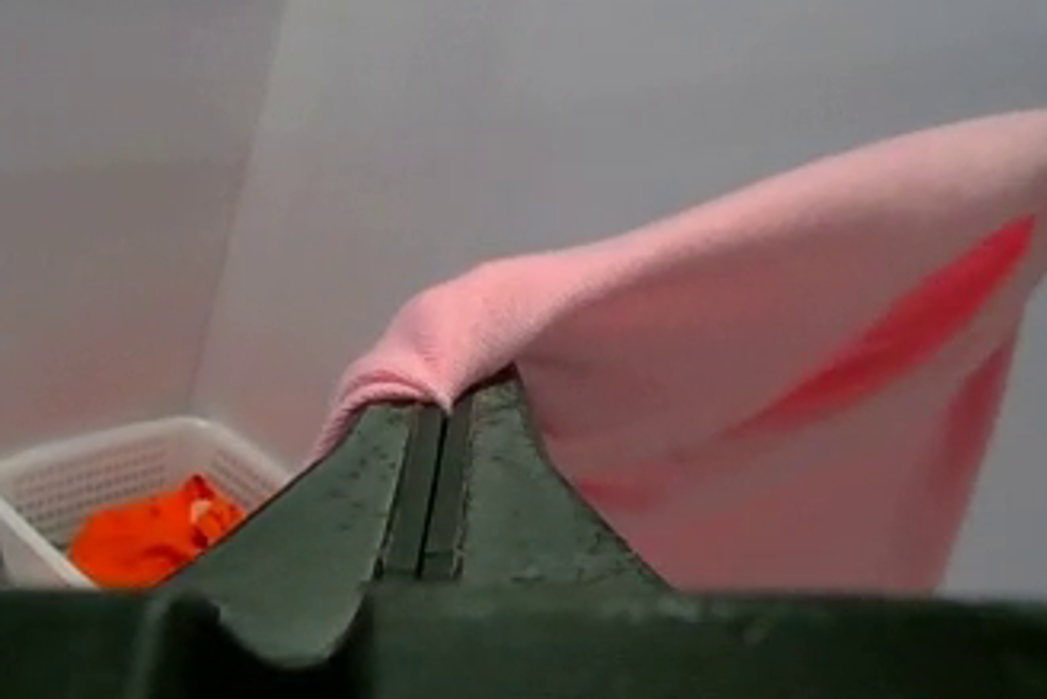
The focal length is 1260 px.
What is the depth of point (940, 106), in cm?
83.9
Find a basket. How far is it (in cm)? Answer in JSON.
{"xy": [113, 480], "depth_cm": 115.8}
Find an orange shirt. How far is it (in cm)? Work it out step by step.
Pixel: (151, 531)
Edge pixels: (75, 566), (237, 508)
Apparent span = √((237 − 75)² + (566 − 508)²) = 172 px
Real span ≈ 15.4 cm
Distance = focal length × real span ÷ apparent span = 1260 × 15.4 ÷ 172 = 112.8 cm
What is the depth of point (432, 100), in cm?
105.8
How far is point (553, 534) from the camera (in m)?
0.09
